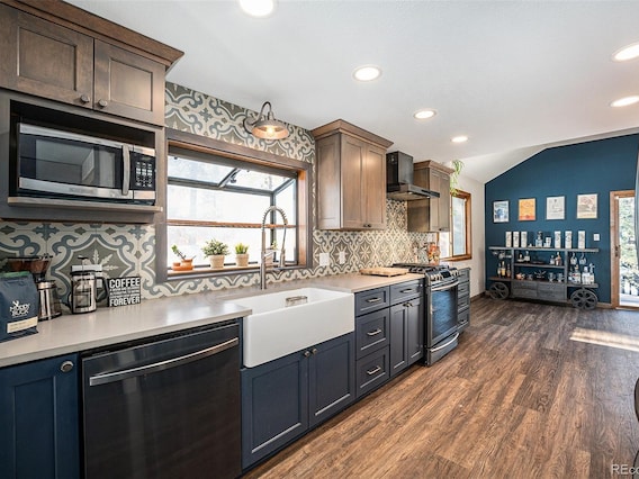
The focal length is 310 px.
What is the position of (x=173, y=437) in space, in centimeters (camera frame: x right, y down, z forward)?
(-65, 89, 140)

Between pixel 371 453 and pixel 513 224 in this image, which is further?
pixel 513 224

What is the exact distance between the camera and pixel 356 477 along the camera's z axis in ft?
5.60

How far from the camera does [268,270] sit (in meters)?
2.67

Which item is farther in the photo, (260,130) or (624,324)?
(624,324)

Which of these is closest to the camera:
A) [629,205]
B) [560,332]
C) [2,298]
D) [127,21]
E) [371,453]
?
[2,298]

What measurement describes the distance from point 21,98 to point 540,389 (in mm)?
3931

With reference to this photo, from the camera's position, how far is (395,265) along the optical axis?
4020 millimetres

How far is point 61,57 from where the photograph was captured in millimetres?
1437

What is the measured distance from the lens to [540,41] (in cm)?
168

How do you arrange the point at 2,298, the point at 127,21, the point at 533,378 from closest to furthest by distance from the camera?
the point at 2,298, the point at 127,21, the point at 533,378

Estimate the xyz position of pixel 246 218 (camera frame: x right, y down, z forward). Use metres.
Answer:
(-0.64, -0.18, 2.76)

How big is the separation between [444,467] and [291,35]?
8.37ft

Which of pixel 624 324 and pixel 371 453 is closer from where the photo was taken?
pixel 371 453

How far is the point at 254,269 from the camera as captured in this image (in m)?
2.61

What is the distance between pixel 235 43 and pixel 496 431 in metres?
2.94

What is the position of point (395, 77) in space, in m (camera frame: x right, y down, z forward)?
(0.51, -1.08, 2.06)

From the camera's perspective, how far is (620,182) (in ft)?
18.1

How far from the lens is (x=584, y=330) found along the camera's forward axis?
4352 millimetres

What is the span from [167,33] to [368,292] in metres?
2.13

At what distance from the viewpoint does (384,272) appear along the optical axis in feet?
10.4

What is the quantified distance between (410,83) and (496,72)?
0.54 meters

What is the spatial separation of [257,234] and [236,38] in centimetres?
155
